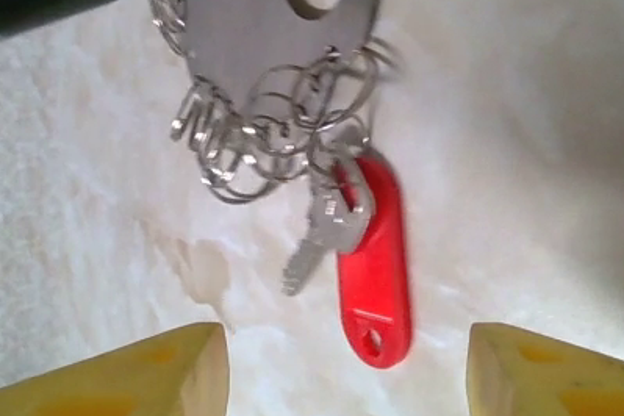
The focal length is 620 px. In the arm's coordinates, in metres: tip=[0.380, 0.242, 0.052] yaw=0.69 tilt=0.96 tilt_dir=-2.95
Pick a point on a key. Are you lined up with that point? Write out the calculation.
Key: at (341, 222)
Where the gripper would land if lowered vertically: (504, 299)
Error right in the picture ≈ -0.045 m
Error up in the picture ≈ 0.008 m
Picture right, in the arm's axes = (cos(yaw), sin(yaw)) = (cos(0.69), sin(0.69)) = (0.771, 0.637)
Picture up, in the arm's axes = (-sin(yaw), cos(yaw)) = (-0.637, 0.771)
Move = error right × picture right + error up × picture up = -0.045 × (0.771, 0.637) + 0.008 × (-0.637, 0.771) = (-0.040, -0.022) m
Target = tip + move = (0.380, 0.242) + (-0.040, -0.022) = (0.340, 0.220) m
Distance to move = √((-0.040)² + (-0.022)²) = 0.046 m
Lined up (within 0.02 m)? 0.046 ≥ 0.02, so no
